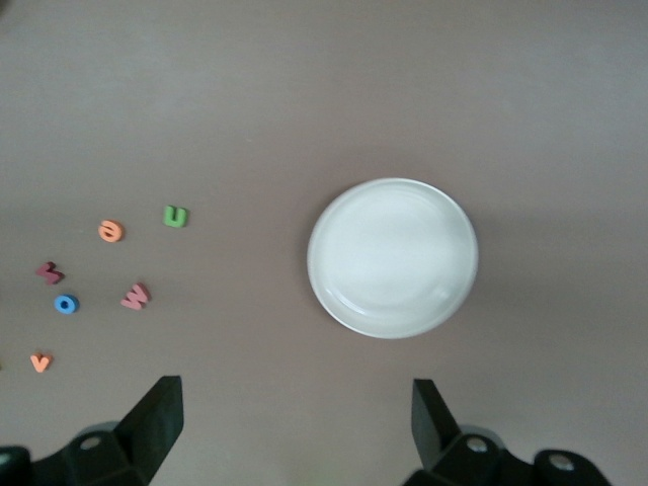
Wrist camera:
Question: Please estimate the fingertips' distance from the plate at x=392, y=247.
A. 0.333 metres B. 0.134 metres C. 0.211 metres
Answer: A

